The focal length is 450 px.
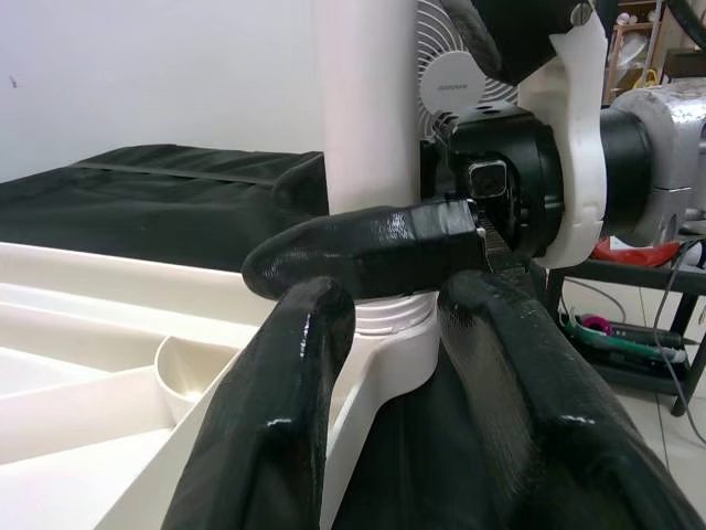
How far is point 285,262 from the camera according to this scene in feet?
0.399

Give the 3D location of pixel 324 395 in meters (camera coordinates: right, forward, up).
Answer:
(-0.005, 0.069, -0.020)

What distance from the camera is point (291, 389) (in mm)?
63

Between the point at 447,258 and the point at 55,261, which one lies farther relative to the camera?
the point at 55,261

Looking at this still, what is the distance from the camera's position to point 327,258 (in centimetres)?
11.8

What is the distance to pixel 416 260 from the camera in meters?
0.117

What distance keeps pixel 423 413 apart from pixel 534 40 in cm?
13.8

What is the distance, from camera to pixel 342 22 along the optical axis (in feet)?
0.402

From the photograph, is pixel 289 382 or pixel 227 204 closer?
pixel 289 382

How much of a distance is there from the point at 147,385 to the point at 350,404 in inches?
3.21

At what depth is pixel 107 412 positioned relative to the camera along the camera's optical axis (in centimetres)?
17.1

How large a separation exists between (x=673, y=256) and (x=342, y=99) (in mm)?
876

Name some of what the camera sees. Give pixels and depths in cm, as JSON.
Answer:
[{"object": "threaded collar", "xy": [392, 320], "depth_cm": 17.0}]

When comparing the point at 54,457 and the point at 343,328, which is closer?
the point at 343,328

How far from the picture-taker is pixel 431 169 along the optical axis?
151 mm

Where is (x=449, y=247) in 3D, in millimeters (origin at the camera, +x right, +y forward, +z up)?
(24, 117, 4)

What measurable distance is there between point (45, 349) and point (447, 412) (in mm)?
191

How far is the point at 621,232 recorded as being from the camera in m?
0.146
